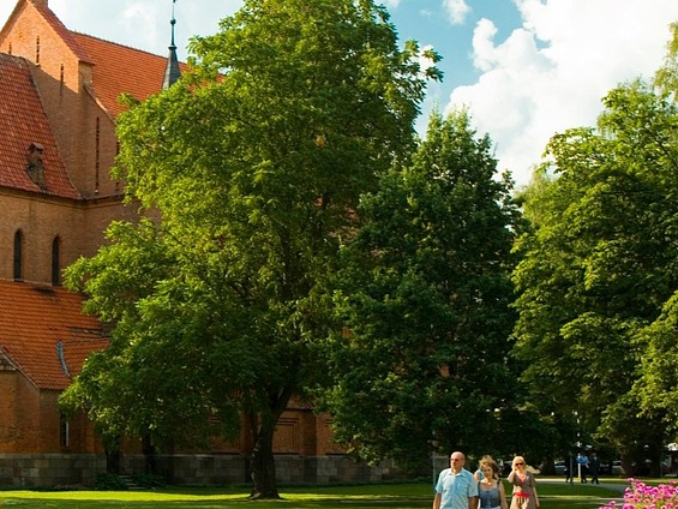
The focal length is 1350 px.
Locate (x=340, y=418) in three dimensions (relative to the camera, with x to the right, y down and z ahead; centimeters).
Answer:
(2, 440, 3628)

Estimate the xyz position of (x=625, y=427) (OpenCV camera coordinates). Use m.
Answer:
(6.45, 3.92, 31.12)

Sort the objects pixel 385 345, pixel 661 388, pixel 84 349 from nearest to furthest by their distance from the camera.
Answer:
1. pixel 661 388
2. pixel 385 345
3. pixel 84 349

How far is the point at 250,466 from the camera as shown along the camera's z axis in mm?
52789

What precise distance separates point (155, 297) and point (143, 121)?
5.53 metres

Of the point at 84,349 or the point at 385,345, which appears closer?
the point at 385,345

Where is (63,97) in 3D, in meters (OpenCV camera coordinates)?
(-11.81, -6.72, 57.00)

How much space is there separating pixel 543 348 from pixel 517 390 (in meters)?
4.05

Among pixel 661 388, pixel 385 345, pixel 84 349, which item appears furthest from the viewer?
pixel 84 349

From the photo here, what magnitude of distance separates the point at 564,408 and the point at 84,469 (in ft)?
72.4

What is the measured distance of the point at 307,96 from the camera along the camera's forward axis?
133 feet

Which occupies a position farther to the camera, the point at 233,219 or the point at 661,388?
the point at 233,219

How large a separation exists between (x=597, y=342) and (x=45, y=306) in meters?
28.5

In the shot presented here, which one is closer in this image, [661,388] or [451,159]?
[661,388]

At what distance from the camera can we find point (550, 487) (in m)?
50.0

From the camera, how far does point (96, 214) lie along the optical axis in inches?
2220

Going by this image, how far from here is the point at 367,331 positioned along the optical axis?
120 ft

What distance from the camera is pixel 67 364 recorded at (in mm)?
50606

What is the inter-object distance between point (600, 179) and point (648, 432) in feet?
27.7

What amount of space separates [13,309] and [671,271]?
96.1ft

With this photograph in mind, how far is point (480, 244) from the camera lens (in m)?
38.1

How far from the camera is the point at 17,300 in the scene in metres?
51.7

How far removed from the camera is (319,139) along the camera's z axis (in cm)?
4151
